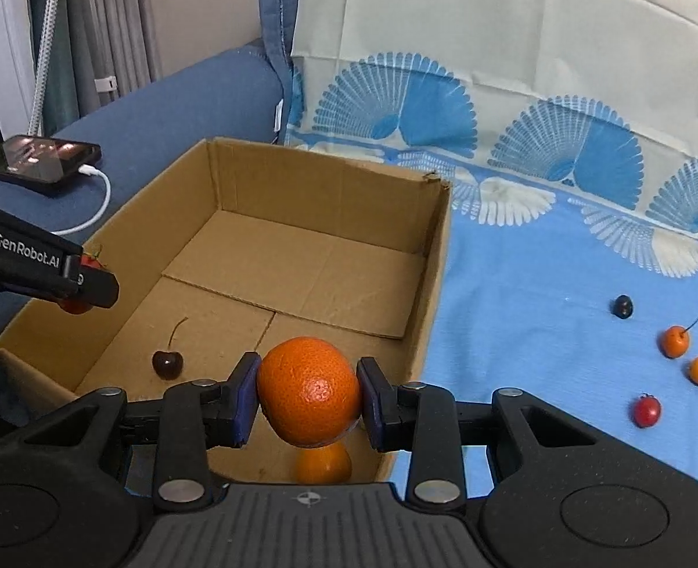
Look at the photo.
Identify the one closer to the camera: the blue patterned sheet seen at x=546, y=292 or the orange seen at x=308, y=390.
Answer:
orange
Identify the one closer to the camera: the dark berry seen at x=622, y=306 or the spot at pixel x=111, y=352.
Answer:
spot at pixel x=111, y=352
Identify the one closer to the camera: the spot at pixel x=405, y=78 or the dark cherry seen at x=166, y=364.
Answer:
dark cherry seen at x=166, y=364
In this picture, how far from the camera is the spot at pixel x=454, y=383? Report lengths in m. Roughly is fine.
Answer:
0.39
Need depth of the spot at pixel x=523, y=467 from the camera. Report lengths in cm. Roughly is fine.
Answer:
6
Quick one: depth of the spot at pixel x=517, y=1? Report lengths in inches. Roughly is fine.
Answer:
20
